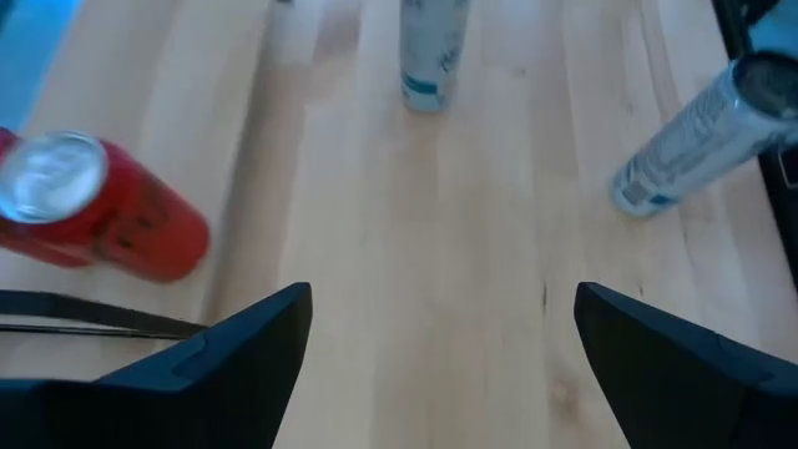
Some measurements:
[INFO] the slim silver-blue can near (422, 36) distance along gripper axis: 11 in
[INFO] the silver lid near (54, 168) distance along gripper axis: 4 in
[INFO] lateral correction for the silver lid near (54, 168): Left: 8 in
